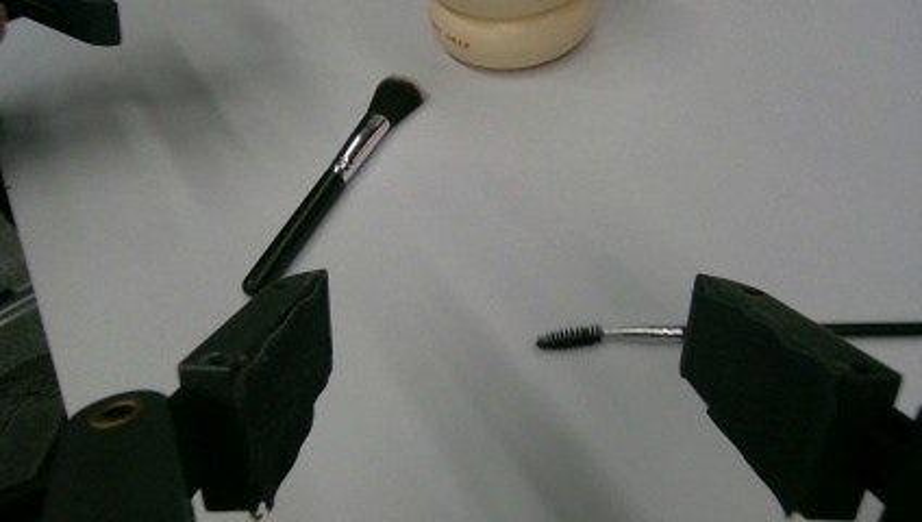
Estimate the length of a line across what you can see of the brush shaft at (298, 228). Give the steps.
Physical span ≈ 7.3 cm
Edge pixels: (251, 293), (338, 176)
Apparent span = √((338 - 251)² + (293 - 176)²) = 146 px
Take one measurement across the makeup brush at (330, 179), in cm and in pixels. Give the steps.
Physical span ≈ 14.5 cm
Edge pixels: (243, 287), (410, 81)
Apparent span = √((410 - 243)² + (287 - 81)²) = 265 px
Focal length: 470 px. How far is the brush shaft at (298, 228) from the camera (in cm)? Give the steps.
Depth = focal length · physical span / apparent span = 470 · 7.3 / 146 = 23.5 cm
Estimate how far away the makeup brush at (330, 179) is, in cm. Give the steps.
Depth = focal length · physical span / apparent span = 470 · 14.5 / 265 = 25.7 cm
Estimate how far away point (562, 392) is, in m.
0.181
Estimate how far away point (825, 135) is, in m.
0.229
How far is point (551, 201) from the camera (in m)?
0.229
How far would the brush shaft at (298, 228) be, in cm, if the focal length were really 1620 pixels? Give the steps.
Depth = focal length · physical span / apparent span = 1620 · 7.3 / 146 = 81.0 cm
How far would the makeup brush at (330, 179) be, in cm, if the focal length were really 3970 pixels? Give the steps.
Depth = focal length · physical span / apparent span = 3970 · 14.5 / 265 = 217.2 cm
